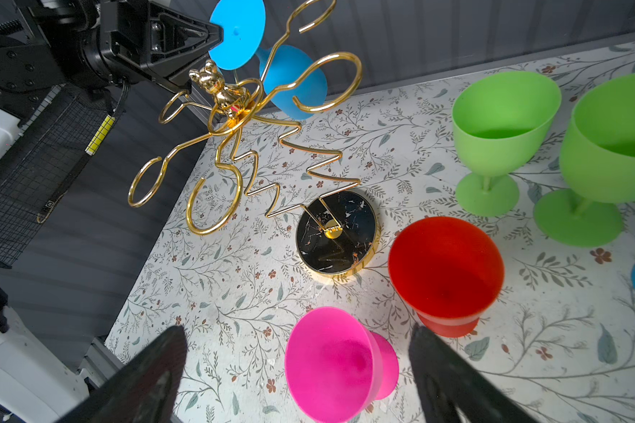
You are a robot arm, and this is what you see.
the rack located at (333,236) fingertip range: 0.338 m.
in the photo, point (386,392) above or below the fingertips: Below.
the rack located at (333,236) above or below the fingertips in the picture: Above.
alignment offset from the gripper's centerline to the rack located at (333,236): Right: 0.056 m, down: 0.152 m.
